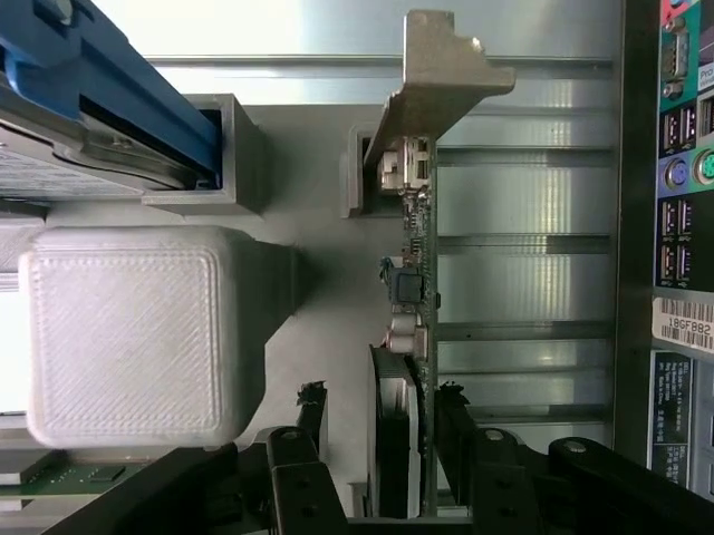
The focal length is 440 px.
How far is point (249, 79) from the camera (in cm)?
19.4
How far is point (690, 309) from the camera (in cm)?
16.6
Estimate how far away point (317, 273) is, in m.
0.194
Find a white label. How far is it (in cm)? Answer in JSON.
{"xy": [681, 322], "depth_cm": 17.0}
